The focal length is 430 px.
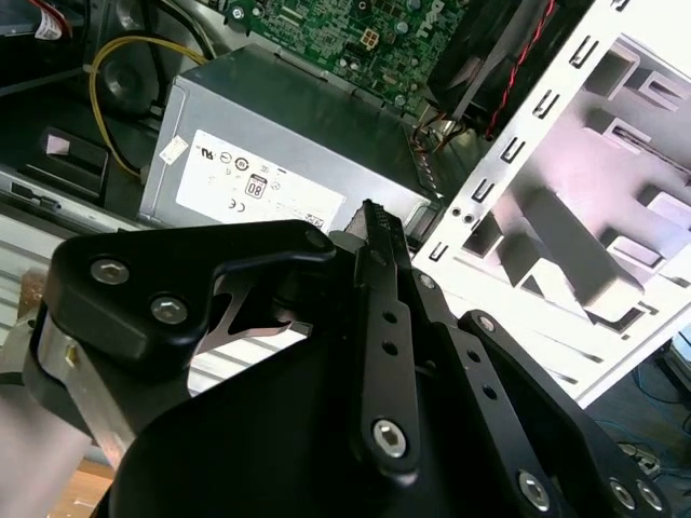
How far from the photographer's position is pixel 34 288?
0.447 metres

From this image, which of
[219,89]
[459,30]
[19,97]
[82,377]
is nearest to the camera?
[82,377]

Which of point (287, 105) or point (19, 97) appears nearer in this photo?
point (287, 105)

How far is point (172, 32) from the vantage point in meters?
0.314

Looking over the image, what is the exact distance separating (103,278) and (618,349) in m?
0.538

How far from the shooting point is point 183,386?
0.250 ft

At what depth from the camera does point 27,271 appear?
0.442 meters

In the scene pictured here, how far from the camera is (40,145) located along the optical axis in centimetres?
21.0

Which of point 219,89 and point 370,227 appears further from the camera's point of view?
point 219,89

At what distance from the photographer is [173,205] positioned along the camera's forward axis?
0.222 m

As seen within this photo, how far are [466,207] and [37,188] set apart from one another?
0.210 meters

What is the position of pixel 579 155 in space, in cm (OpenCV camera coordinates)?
(19.5, -8.3, 35.3)

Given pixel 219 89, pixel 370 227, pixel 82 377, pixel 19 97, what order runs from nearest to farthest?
pixel 82 377
pixel 370 227
pixel 219 89
pixel 19 97

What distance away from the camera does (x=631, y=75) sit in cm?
28.5

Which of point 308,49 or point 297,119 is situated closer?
point 297,119

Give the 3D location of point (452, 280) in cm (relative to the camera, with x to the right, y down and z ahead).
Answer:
(10.9, 2.4, 43.0)

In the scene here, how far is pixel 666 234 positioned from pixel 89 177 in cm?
45.8

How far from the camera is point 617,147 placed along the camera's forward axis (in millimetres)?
347

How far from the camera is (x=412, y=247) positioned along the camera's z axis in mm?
222

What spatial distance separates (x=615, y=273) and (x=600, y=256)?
2.3cm

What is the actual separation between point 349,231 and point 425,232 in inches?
2.98

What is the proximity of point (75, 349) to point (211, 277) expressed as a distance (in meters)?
0.027

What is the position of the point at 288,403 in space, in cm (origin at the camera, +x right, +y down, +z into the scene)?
(-1.0, 2.5, 7.3)
